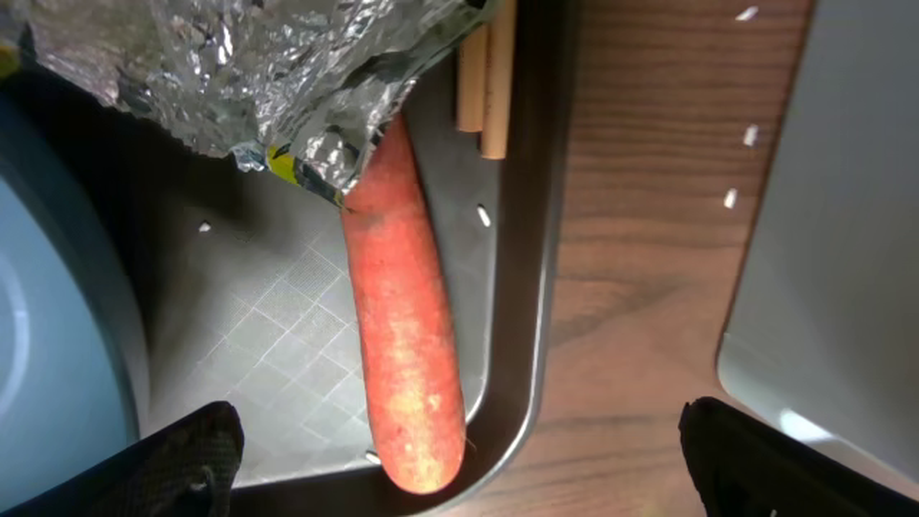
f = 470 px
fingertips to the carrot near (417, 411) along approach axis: 2.7 centimetres
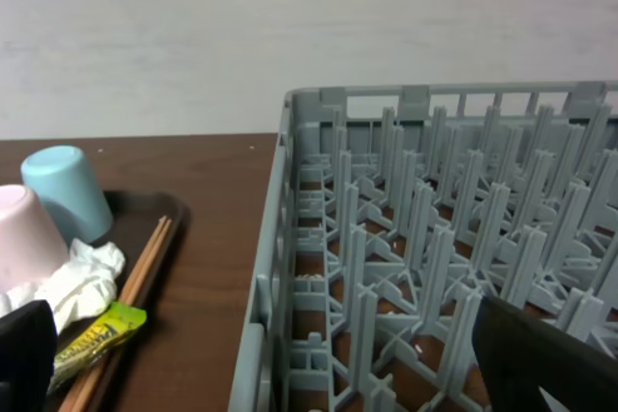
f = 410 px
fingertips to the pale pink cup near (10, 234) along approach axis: 19.1 centimetres
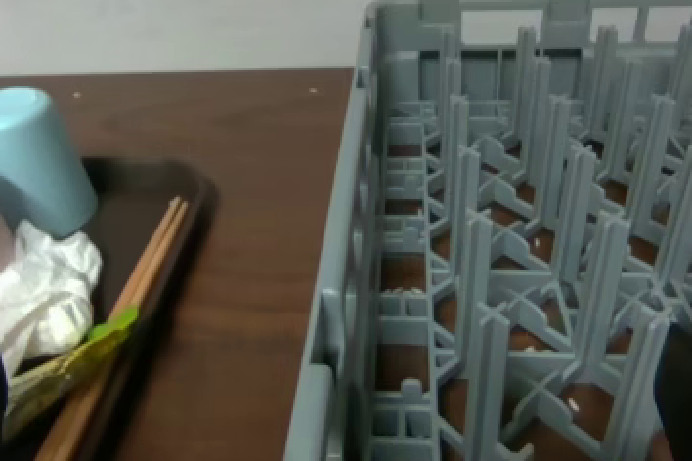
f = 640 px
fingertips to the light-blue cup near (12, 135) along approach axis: 26.4 centimetres
